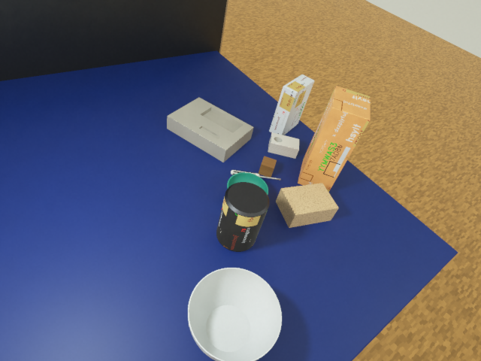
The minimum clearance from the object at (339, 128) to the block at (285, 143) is 1.8 cm.
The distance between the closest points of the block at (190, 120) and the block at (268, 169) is 6.9 cm.
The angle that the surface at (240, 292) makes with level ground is 58°.
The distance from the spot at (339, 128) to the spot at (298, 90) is 18.5 cm.
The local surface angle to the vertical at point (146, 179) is 90°.
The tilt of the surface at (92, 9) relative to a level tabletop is 90°.
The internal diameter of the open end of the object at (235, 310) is 12.6 cm.
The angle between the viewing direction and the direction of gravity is 45°.
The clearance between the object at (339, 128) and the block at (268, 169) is 6.0 cm.
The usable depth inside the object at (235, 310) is 6.2 cm.
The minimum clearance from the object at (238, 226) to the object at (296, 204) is 7.2 cm.
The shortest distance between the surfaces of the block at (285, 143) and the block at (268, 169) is 5.5 cm.
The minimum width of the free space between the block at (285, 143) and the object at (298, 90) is 2.5 cm.
